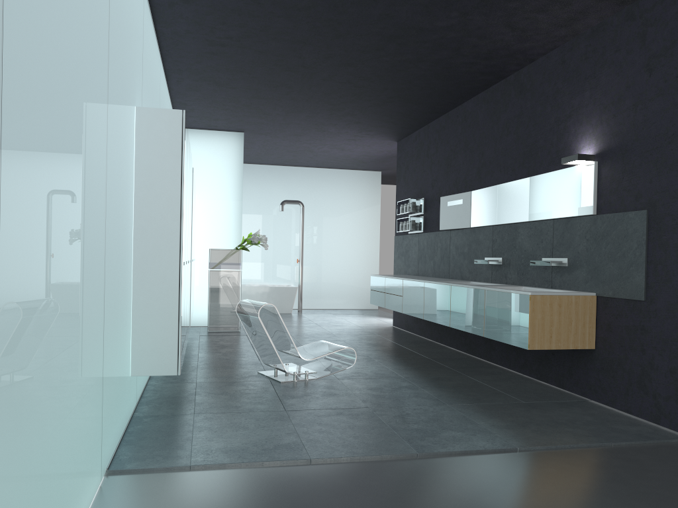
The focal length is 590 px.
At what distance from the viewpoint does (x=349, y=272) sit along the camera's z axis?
15848 millimetres

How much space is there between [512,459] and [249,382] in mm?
3127

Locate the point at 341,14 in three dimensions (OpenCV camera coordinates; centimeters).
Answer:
(3, -250, 582)

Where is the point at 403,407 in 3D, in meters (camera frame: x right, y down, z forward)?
(0.60, 1.30, 5.43)

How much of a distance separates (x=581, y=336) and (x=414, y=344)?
3991 millimetres

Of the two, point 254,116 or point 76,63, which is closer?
point 76,63

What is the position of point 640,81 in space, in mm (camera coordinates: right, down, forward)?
(2723, -1673, 5299)

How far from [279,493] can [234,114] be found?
25.6 feet

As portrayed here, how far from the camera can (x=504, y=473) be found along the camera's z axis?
151 inches

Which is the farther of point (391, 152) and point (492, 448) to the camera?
point (391, 152)

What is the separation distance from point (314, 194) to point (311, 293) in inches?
104

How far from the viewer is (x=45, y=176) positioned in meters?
2.17

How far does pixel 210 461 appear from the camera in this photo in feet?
12.8

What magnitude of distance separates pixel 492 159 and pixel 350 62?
2357mm

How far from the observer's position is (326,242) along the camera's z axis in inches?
618

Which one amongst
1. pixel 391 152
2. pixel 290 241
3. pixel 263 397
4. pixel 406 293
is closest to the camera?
pixel 263 397

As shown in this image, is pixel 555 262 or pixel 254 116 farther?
pixel 254 116

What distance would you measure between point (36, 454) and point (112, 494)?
1.41 m

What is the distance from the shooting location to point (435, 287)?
26.1 feet

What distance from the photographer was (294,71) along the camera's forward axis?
7.64m

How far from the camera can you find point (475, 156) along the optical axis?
852 cm

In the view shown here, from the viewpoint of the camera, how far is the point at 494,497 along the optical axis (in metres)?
3.45

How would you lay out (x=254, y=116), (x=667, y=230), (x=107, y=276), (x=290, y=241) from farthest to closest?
(x=290, y=241)
(x=254, y=116)
(x=667, y=230)
(x=107, y=276)
